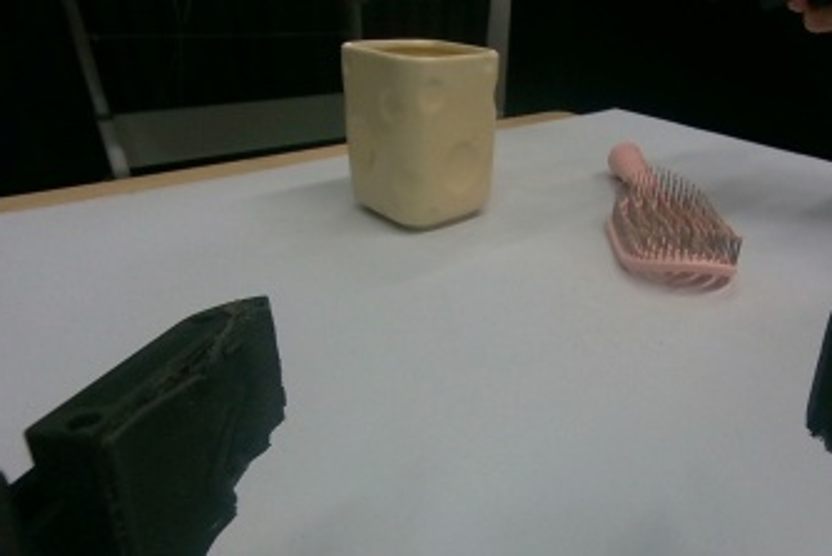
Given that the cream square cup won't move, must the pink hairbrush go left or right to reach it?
Left.
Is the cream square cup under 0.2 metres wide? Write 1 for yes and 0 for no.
1
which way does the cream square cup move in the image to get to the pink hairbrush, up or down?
Down.
